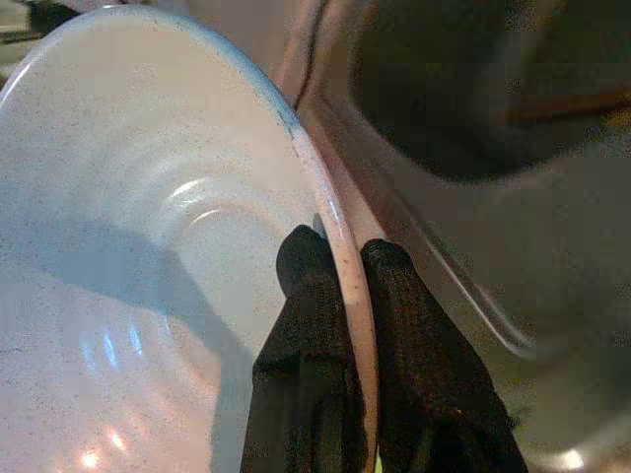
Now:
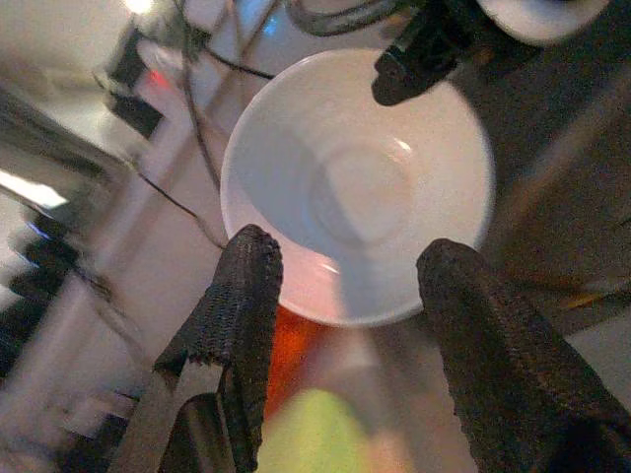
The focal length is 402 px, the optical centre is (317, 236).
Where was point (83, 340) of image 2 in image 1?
hidden
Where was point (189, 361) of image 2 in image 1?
on the gripper
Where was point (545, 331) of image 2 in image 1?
on the gripper
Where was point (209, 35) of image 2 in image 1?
out of view
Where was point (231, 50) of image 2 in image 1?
out of view
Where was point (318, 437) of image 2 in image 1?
hidden
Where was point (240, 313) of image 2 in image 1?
on the gripper
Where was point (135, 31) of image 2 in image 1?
out of view
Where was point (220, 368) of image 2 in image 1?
on the gripper
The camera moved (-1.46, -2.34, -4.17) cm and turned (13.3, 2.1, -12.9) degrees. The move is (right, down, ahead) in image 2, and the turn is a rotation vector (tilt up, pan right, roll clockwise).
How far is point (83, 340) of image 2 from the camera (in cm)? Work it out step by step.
Match in image 1: hidden, so can't triangulate
Estimated depth ≈ 61.9 cm
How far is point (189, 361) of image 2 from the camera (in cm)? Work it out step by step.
Match in image 1: it moves with the camera, so can't triangulate
Estimated depth ≈ 6.2 cm
